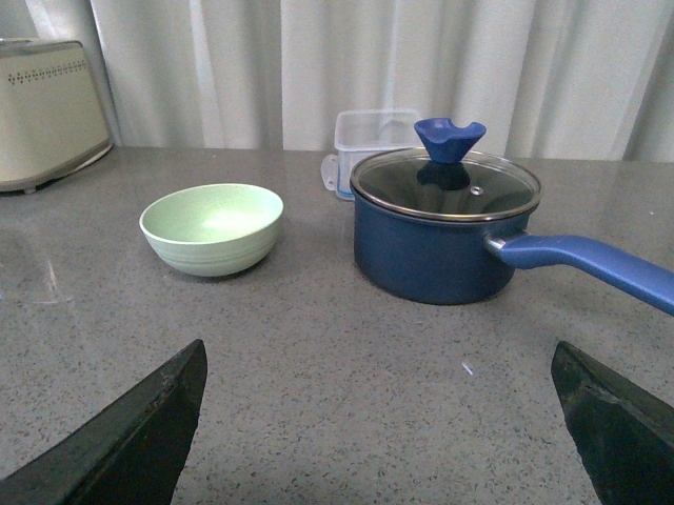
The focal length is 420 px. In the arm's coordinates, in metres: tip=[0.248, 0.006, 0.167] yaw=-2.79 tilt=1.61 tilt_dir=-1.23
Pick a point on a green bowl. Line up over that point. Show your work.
Green bowl: pixel (212, 227)
Spot straight below the gripper: below the picture
Gap right in the picture ≈ -0.147 m
Gap up in the picture ≈ 0.338 m
Picture right, in the arm's axes = (cos(yaw), sin(yaw)) = (cos(-2.79), sin(-2.79)) = (-0.939, -0.344)
Picture up, in the arm's axes = (-sin(yaw), cos(yaw)) = (0.344, -0.939)
Move = gap right × picture right + gap up × picture up = -0.147 × (-0.939, -0.344) + 0.338 × (0.344, -0.939) = (0.254, -0.267) m
Goal = tip + move = (0.248, 0.006) + (0.254, -0.267) = (0.502, -0.261) m
Distance to move = √(0.254² + (-0.267)²) = 0.369 m
Lined up to begin with (within 0.02 m)? 0.369 ≥ 0.02, so no
